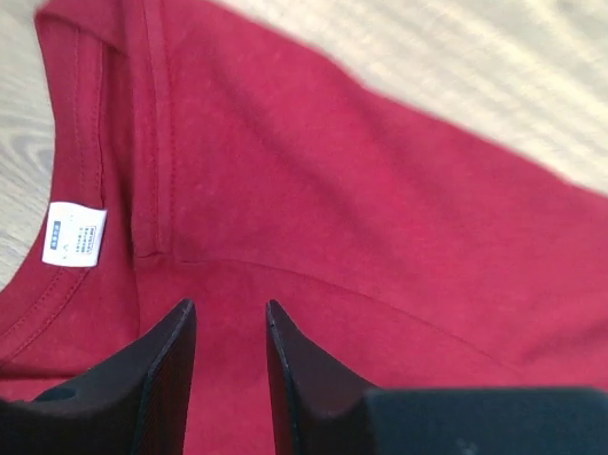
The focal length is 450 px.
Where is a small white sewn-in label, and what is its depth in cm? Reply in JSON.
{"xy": [75, 228], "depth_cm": 18.4}
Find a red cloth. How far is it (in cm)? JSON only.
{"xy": [256, 179], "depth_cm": 18.8}
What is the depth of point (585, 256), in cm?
21.0
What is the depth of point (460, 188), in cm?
20.0
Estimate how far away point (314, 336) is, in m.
0.203
